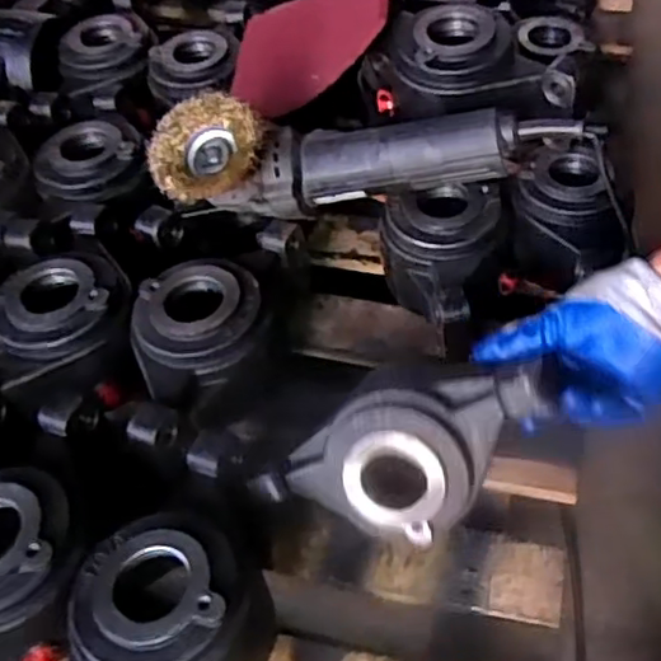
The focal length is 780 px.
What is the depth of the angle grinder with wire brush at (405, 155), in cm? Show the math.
Opposite edges: (174, 105), (603, 133)
Physical span across the view: about 35.8 cm
Span in the image = sqrt((603 - 174)^2 + (133 - 105)^2) = 430 px
Distance from the camera = focal length * physical span / span in the image = 780 * 35.8 / 430 = 64.9 cm
